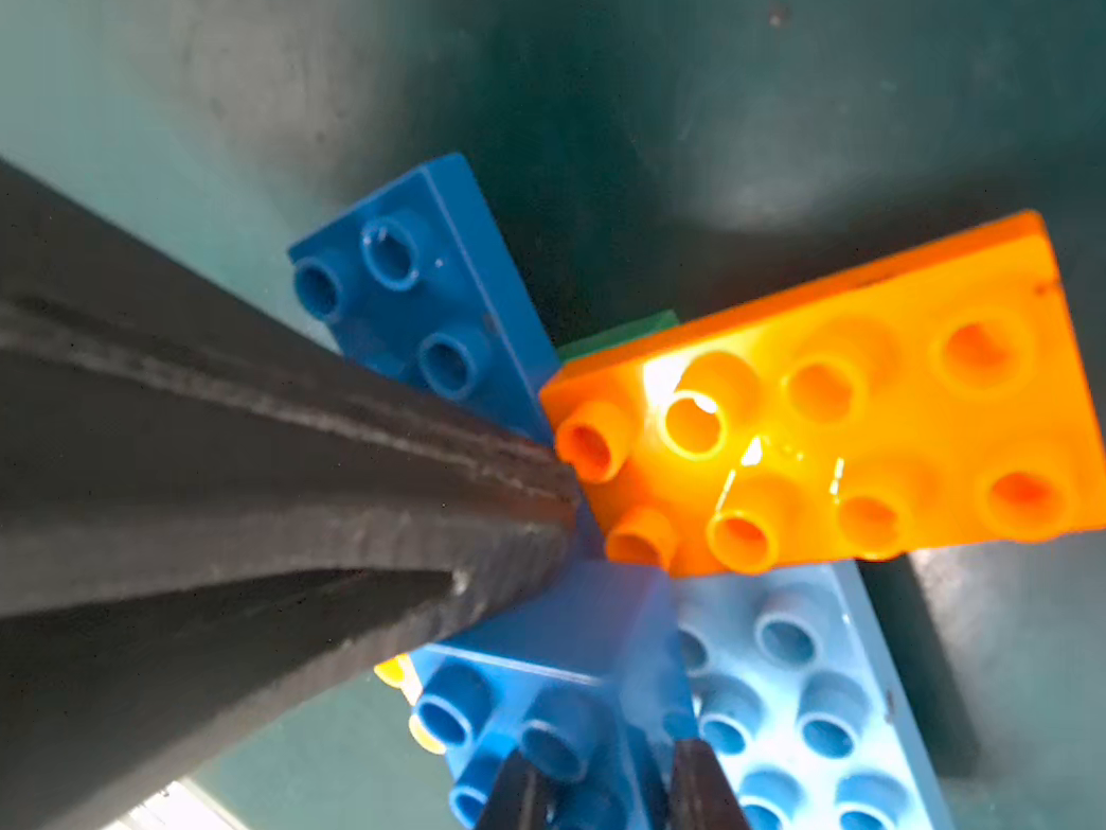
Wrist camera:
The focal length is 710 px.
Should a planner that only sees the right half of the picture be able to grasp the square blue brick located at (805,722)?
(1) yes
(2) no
(1) yes

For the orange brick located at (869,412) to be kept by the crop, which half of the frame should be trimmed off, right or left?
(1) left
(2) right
(1) left

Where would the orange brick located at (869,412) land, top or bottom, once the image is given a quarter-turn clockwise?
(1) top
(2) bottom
(2) bottom

